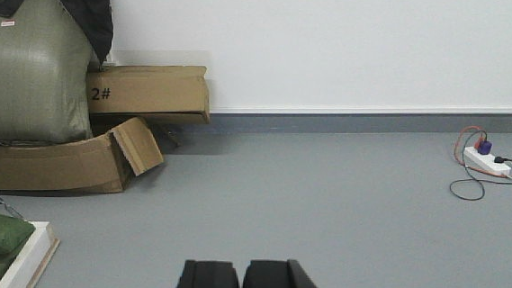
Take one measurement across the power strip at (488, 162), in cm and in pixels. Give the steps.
Real span ≈ 20.2 cm
Edge pixels: (464, 150), (508, 172)
Span in the image = √((508 − 464)² + (172 − 150)²) = 49 px
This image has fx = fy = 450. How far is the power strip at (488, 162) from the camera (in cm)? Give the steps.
Distance from the camera = focal length × real span / span in the image = 450 × 20.2 / 49 = 185.5 cm
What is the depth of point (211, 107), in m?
2.204
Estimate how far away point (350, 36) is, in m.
1.979
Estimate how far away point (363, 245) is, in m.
1.516
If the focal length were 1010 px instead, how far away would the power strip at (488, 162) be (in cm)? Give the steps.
Distance from the camera = focal length × real span / span in the image = 1010 × 20.2 / 49 = 416.4 cm
